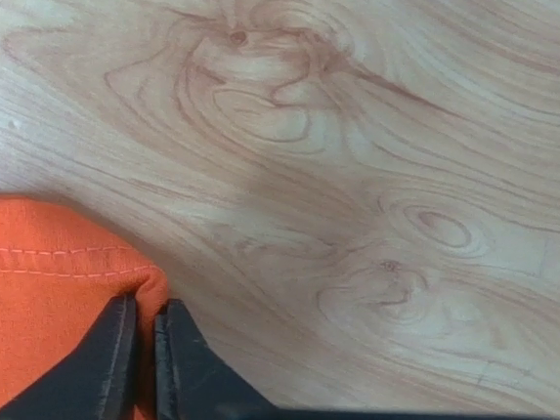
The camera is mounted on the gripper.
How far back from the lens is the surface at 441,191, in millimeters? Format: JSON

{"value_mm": 154}

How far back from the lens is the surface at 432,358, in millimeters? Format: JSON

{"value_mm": 162}

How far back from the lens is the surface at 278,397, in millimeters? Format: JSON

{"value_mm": 159}

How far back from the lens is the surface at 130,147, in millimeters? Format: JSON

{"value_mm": 143}

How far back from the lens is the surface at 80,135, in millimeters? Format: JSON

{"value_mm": 141}

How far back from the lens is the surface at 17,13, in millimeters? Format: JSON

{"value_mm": 134}

